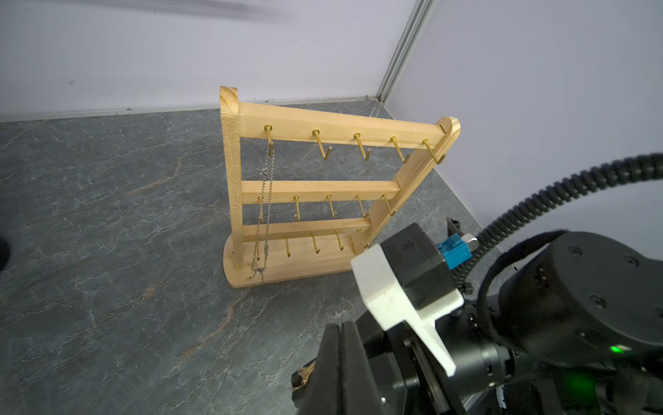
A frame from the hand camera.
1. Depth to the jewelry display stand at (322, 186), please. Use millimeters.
279 millimeters
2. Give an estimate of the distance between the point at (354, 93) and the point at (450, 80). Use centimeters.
29.2 centimeters
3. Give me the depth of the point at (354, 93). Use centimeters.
79.4 centimeters
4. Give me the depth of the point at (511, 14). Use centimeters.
52.2 centimeters
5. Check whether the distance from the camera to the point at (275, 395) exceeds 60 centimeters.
no
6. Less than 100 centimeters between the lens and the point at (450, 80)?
yes
